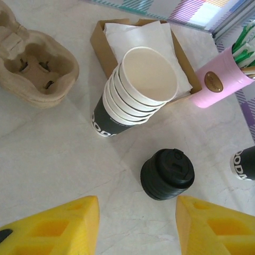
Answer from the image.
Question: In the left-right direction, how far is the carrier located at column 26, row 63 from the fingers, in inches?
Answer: Left: 7.1 inches

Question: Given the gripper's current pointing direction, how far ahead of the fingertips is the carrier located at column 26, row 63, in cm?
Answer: Approximately 28.7 centimetres

